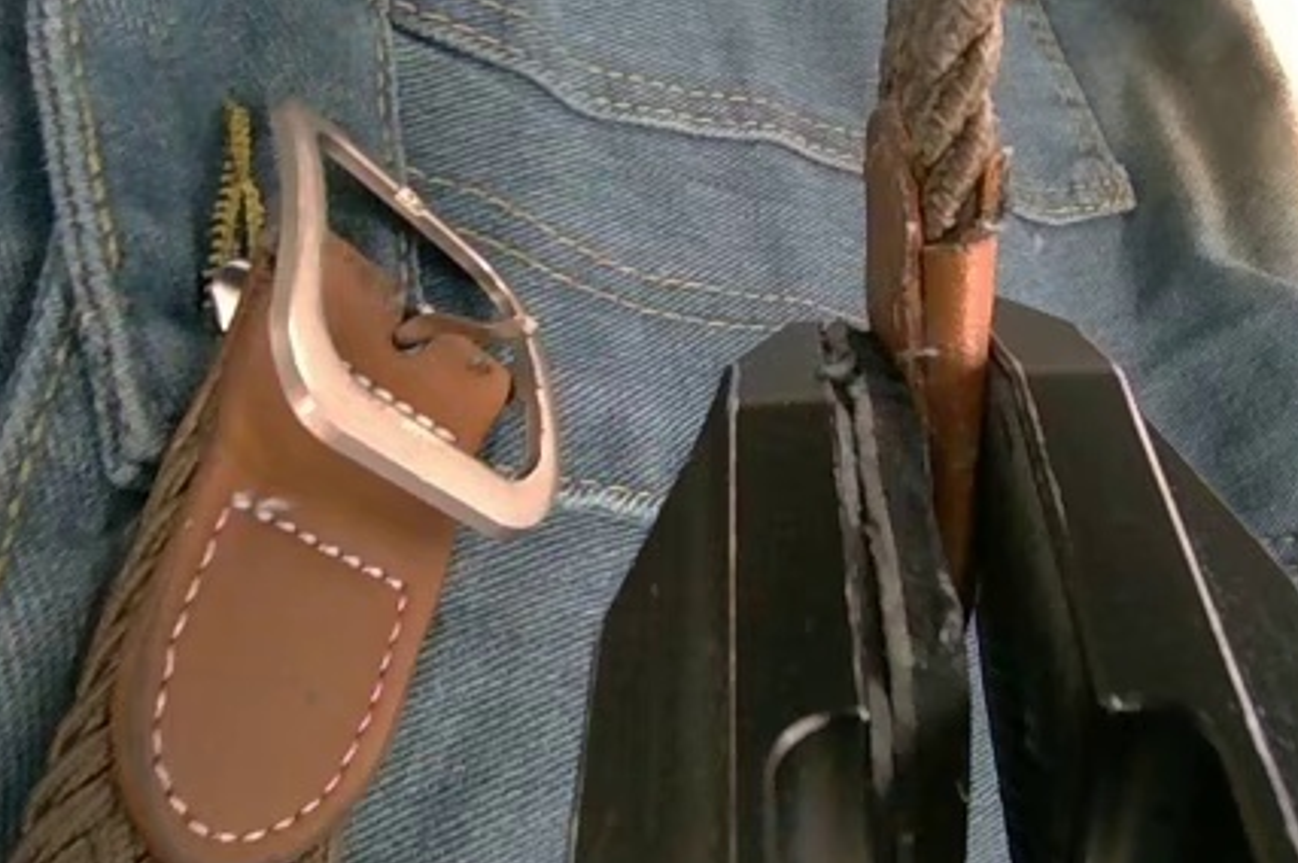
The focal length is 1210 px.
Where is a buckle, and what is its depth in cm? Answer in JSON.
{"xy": [335, 408], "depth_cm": 12.1}
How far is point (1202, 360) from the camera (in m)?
0.283
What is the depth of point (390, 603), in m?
0.128
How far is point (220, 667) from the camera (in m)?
0.112
